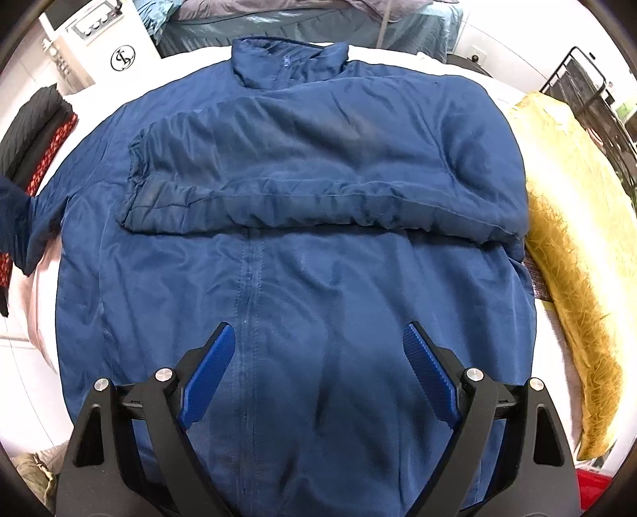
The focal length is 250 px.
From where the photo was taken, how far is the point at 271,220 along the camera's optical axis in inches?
8.03

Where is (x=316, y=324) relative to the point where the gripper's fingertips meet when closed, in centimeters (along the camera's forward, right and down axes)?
(7.1, 0.0, 1.4)

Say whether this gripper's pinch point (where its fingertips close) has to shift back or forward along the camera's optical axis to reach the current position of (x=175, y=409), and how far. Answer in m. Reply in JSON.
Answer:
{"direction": "back", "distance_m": 0.071}

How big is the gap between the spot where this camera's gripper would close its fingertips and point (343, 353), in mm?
73

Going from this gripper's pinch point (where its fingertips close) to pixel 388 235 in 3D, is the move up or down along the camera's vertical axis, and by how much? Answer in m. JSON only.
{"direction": "up", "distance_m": 0.062}

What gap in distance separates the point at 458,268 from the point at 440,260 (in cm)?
1.8

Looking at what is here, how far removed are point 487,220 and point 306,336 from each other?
18.0 cm

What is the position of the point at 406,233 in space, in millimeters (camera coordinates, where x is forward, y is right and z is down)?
(202, 79, -27)

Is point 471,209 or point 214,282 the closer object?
point 471,209

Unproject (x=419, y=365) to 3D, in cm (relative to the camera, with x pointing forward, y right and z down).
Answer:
(9.4, 4.6, 4.5)

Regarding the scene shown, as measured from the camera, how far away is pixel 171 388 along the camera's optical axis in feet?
0.212

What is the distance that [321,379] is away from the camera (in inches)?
7.30

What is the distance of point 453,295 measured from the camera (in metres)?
0.181

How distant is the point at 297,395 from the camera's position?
18.4cm

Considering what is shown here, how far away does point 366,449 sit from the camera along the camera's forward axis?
0.520 ft

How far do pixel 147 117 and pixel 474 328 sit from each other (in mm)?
462

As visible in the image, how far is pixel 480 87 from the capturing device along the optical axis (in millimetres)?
202

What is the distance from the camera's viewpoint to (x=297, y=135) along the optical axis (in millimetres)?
221

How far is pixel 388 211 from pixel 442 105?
0.518ft

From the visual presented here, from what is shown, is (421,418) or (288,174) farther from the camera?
(288,174)

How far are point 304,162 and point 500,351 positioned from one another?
9.90 inches

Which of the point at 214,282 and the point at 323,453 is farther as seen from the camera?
the point at 214,282

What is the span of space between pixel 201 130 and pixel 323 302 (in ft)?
0.756

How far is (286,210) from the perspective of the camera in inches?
7.75

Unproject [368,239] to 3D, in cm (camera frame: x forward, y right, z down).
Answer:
(20.6, 4.6, -2.2)
